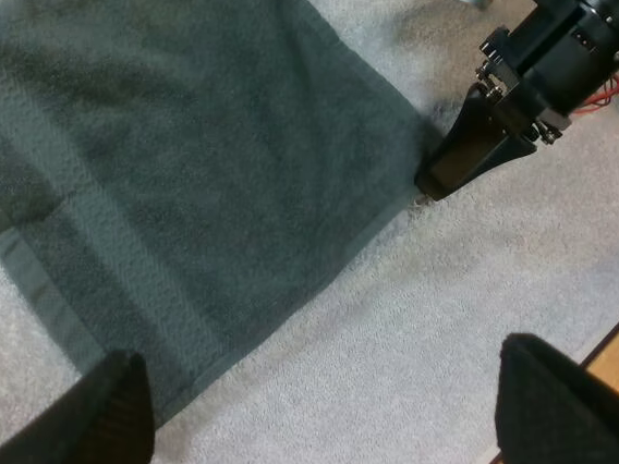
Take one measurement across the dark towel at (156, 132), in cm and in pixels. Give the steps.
Real span ≈ 28.3 cm
Endpoints: (2, 260), (311, 5)
Span in the image = √((311 − 2)² + (260 − 5)²) = 401 px
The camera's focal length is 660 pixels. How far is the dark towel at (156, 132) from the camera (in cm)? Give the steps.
Distance from the camera = focal length × real span / span in the image = 660 × 28.3 / 401 = 46.6 cm
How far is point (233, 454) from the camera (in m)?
0.38
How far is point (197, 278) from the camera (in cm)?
41.3
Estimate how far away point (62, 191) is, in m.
0.41
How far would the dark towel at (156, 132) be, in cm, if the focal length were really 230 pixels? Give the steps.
Distance from the camera = focal length × real span / span in the image = 230 × 28.3 / 401 = 16.2 cm
